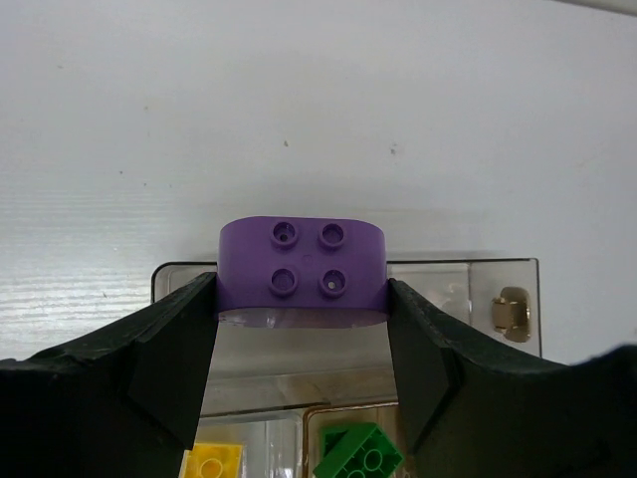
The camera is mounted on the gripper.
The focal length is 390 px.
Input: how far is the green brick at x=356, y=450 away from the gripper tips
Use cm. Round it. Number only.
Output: 14
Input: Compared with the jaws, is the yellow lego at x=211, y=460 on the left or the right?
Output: left
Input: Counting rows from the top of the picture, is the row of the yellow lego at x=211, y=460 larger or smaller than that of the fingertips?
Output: Larger
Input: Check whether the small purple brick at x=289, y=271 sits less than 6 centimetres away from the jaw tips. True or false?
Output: True
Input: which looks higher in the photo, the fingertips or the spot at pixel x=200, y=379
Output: The fingertips
